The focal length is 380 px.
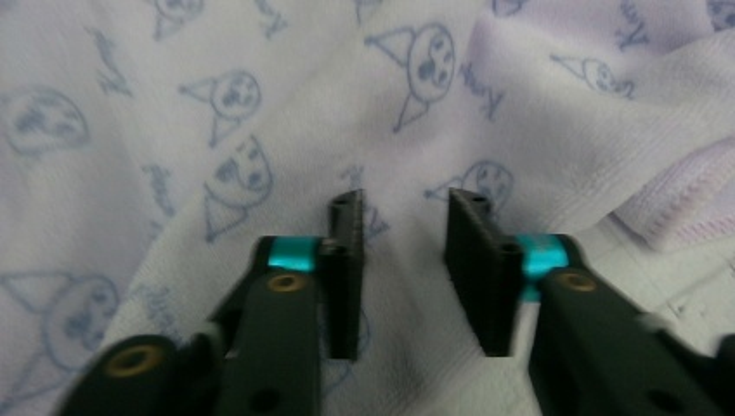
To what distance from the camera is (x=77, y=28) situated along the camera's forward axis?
14.8 cm

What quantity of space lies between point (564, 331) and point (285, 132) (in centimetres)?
9.3

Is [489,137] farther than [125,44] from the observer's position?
No

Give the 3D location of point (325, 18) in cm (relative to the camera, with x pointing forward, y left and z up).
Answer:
(15.2, 1.7, 7.7)

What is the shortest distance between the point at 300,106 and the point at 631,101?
0.11 metres

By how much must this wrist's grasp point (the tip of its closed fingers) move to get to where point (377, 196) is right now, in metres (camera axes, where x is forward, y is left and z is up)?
(0.010, 0.006, 0.010)

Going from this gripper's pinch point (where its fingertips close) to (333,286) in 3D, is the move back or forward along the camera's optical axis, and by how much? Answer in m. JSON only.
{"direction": "back", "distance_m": 0.035}

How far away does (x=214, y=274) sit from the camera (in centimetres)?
10.7

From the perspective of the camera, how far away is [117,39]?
14.9cm

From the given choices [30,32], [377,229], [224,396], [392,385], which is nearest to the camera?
[224,396]

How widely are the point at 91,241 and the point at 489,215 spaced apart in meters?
0.14

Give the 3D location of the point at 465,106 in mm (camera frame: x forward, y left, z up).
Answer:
(132, -35, 35)

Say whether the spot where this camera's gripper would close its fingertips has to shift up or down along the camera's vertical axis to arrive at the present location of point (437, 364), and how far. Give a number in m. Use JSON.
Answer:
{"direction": "down", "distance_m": 0.033}

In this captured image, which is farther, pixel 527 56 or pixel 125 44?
pixel 125 44

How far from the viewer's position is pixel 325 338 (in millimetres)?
81

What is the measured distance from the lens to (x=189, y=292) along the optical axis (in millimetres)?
103

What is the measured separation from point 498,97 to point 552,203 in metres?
0.04

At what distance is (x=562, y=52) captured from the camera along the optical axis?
130mm

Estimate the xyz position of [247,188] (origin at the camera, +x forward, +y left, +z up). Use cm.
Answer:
(11.8, 3.7, 0.6)

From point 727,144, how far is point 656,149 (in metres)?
0.02

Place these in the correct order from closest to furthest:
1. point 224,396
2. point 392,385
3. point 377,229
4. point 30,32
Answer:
point 224,396
point 392,385
point 377,229
point 30,32

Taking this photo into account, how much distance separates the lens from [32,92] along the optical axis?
141 millimetres

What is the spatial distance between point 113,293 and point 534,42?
0.553 feet

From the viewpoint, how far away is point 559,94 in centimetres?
11.5

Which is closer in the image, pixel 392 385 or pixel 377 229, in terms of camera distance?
pixel 392 385

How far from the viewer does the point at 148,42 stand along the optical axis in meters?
0.15

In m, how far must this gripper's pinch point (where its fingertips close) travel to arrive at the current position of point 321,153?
0.04
